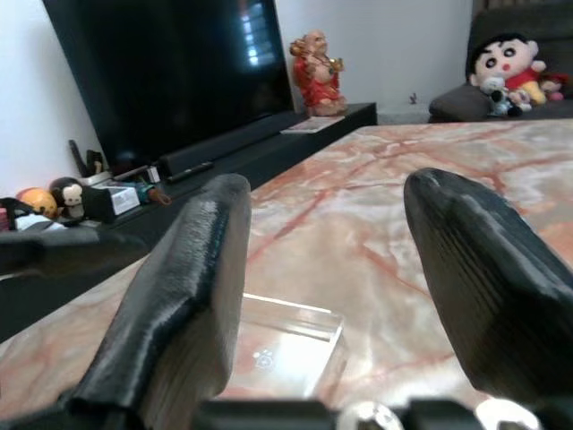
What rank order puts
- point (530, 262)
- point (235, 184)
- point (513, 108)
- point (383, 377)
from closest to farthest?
point (530, 262)
point (235, 184)
point (383, 377)
point (513, 108)

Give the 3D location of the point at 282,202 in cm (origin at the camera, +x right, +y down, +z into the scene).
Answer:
(-0.6, -1.2, 51.8)

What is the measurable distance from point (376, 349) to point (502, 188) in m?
0.286

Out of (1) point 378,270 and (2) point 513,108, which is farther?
(2) point 513,108

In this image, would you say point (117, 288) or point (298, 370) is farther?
point (117, 288)

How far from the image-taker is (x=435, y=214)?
0.077 m

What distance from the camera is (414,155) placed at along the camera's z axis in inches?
23.18

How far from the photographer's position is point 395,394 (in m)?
0.213

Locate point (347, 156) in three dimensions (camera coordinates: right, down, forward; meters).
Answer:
(0.112, -0.099, 0.659)

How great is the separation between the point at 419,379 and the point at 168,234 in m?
0.210

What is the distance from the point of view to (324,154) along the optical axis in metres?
0.694

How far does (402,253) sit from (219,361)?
0.981 feet

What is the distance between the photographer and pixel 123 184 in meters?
1.110

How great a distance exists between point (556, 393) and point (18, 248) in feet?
0.648

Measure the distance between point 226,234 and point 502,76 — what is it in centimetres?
187.3

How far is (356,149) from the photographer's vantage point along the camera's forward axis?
68.9cm

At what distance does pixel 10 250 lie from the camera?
163mm

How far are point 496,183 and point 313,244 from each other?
0.784ft

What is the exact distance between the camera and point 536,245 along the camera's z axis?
0.061 m

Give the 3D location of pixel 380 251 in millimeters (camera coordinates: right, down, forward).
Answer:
(92, 39, 351)

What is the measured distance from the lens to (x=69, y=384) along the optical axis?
27.4 centimetres

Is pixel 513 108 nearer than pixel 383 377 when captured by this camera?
No

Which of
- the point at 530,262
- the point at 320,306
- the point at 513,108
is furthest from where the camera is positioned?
the point at 513,108
